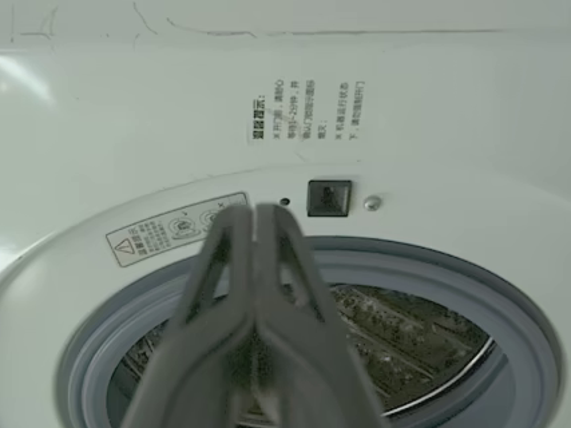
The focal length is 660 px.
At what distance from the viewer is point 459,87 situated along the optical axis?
0.279m

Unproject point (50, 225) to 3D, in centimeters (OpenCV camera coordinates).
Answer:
(-11.7, 0.5, 32.1)

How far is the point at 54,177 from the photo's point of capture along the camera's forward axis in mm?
300

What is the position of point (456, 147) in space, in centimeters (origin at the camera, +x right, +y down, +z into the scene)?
(7.6, -3.0, 29.9)

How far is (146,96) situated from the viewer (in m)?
0.275

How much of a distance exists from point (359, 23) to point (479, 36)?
0.048m

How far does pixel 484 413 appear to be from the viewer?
0.536 m

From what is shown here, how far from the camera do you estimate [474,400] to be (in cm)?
56.4

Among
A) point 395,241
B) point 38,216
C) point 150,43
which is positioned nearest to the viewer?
point 150,43

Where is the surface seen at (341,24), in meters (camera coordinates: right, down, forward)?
(0.023, -0.077, 0.267)

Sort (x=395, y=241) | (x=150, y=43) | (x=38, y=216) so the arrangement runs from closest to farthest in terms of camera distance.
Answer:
1. (x=150, y=43)
2. (x=38, y=216)
3. (x=395, y=241)

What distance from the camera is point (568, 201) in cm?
32.1

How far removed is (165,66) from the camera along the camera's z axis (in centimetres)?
26.6

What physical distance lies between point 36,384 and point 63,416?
0.041 meters

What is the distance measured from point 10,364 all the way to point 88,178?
0.609 ft

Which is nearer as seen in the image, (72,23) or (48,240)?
(72,23)

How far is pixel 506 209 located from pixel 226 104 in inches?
6.39

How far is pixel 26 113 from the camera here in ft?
0.912

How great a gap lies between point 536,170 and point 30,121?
0.751ft

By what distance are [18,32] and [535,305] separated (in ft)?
1.064

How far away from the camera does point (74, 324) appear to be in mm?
398
